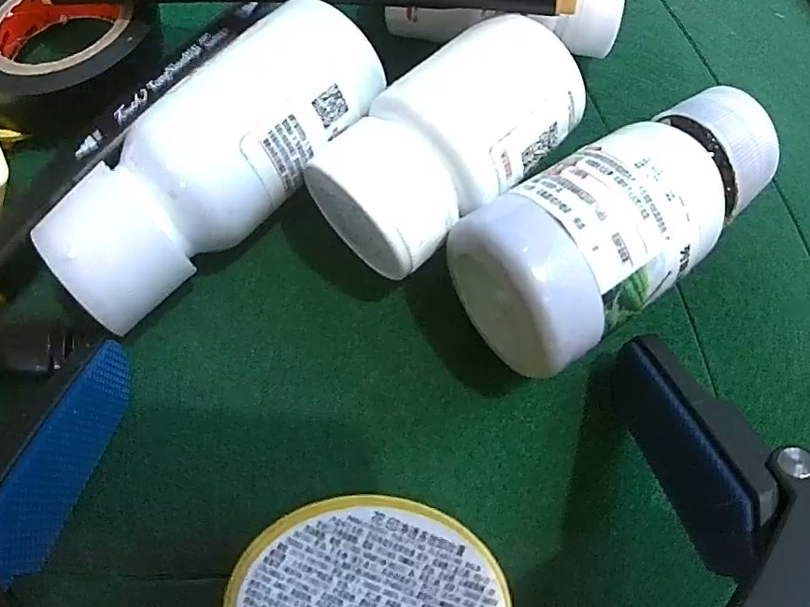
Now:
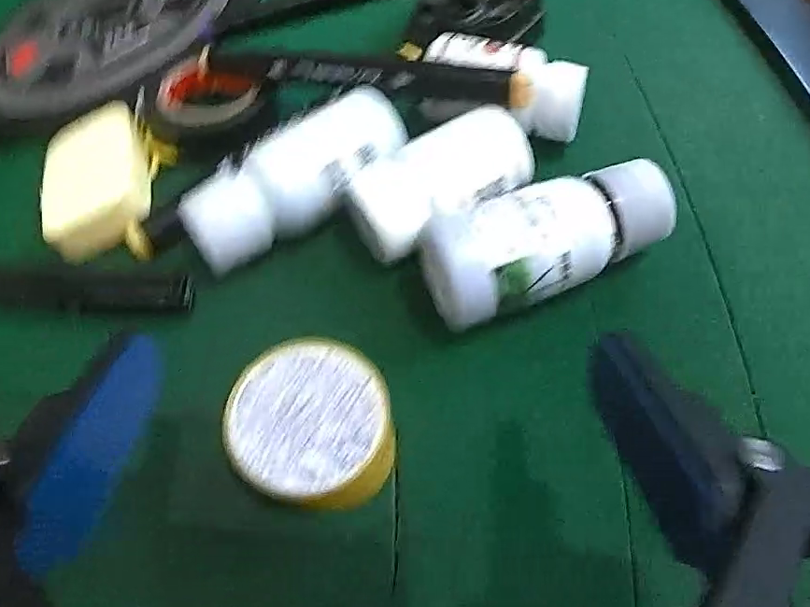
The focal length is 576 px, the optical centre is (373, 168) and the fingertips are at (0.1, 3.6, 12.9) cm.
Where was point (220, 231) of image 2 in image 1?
[105, 260]
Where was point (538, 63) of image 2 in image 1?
out of view
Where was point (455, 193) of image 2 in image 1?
[487, 156]
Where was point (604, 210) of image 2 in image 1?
[711, 165]
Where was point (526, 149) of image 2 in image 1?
[578, 77]
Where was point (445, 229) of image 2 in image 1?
[509, 228]
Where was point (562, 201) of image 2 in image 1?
[670, 165]
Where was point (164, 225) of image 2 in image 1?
[7, 255]
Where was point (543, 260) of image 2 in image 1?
[663, 263]
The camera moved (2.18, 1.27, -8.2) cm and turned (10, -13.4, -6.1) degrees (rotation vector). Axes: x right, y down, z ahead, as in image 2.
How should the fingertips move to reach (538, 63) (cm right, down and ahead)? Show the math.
In image 1: out of view, so can't triangulate
Depth ≈ 21.1 cm
Right of the camera ≈ 6.3 cm
Down from the camera ≈ -4.0 cm
From the fingertips = (right, down, depth) − fingertips = (6.3, -4.0, 21.1) − (0.1, 3.6, 12.9) = (6.2, -7.6, 8.2) cm
Is that point where the fingertips would close? no
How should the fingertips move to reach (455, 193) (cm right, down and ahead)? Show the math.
In image 1: (487, 156)
Lens distortion: small
Corrected for the turn = (487, 156) rotated by (-10, 13.4, 6.1) degrees = (635, 282)
Shift in x = 635 − 455 = 180 px
Pixels from centre = 635 − 373 = 262 px
Depth = (focal length × move right − pixels from centre × move ahead) ÷ shift = (576 × 2.18 − 262 × (-8.2)) ÷ 180 = (1255.68 − (-2148.4)) ÷ 180 = 3404.08 ÷ 180 = 18.9 cm
Right of the camera = (x − centre x) × depth ÷ focal length = (455 − 373) × 18.9 ÷ 576 = 2.7 cm
Down from the camera = (y − centre y) × depth ÷ focal length = (193 − 168) × 18.9 ÷ 576 = 0.8 cm
From the fingertips = (right, down, depth) − fingertips = (2.7, 0.8, 18.9) − (0.1, 3.6, 12.9) = (2.6, -2.8, 6.0) cm
Is that point where the fingertips would close? no
